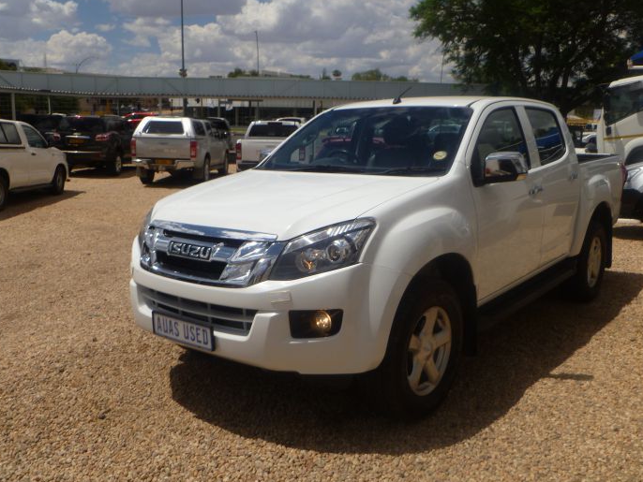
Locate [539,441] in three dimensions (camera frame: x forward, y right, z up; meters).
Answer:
(3.49, 1.15, -1.06)

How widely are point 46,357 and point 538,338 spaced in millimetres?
3664

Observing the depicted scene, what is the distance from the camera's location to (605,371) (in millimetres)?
4432

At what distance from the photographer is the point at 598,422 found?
368 cm

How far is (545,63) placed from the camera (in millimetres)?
28460

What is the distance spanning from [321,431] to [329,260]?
1.03m

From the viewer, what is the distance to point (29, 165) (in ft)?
43.2

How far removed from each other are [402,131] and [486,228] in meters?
0.92

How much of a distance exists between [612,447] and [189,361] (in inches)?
106

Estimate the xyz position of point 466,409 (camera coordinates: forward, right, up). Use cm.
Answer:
(390, 86, -100)

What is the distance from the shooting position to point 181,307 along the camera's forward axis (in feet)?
11.8

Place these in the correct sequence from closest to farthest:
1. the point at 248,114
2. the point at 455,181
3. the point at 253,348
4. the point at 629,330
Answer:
the point at 253,348 → the point at 455,181 → the point at 629,330 → the point at 248,114

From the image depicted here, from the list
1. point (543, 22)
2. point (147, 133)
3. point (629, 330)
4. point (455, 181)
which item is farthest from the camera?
point (543, 22)

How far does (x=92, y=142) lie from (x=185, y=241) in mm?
17122

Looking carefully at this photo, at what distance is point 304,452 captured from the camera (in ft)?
11.2

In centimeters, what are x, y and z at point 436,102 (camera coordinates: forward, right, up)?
(467, 81, 98)

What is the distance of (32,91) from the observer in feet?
102

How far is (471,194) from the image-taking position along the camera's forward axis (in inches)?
159

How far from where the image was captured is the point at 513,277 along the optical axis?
4.55 m

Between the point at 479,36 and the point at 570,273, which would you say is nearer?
the point at 570,273

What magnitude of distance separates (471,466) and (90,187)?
50.5ft

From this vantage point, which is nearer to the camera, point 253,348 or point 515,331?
point 253,348

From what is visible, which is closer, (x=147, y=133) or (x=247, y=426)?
(x=247, y=426)
